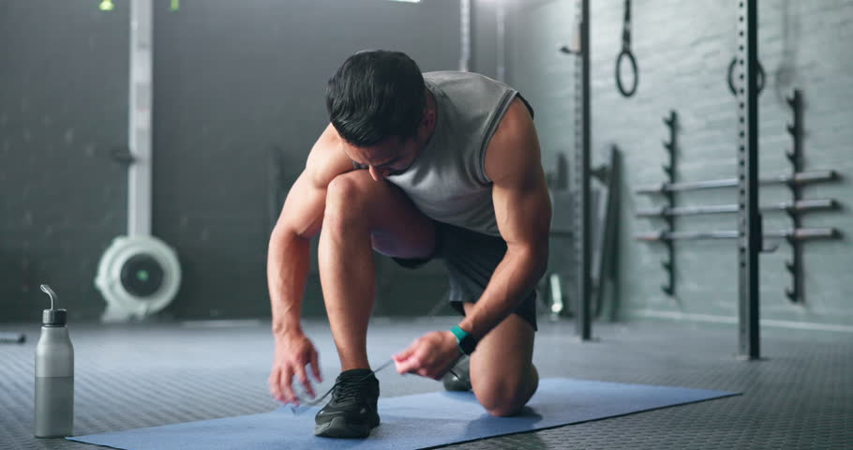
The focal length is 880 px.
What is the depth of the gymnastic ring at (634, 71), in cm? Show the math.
Edges: (626, 48), (626, 97)
Physical size ≈ 25.1 cm
Apparent size = 97 - 48 = 49 px
Depth = focal length · physical size / apparent size = 880 · 25.1 / 49 = 450.8 cm
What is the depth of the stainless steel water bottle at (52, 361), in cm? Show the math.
Edges: (52, 288), (51, 438)
Physical size ≈ 27.8 cm
Apparent size = √((52 - 51)² + (438 - 288)²) = 150 px
Depth = focal length · physical size / apparent size = 880 · 27.8 / 150 = 163.1 cm
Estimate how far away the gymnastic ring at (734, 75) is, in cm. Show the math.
Edges: (725, 76), (766, 76)
Physical size ≈ 20.5 cm
Apparent size = 766 - 725 = 41 px
Depth = focal length · physical size / apparent size = 880 · 20.5 / 41 = 440.0 cm
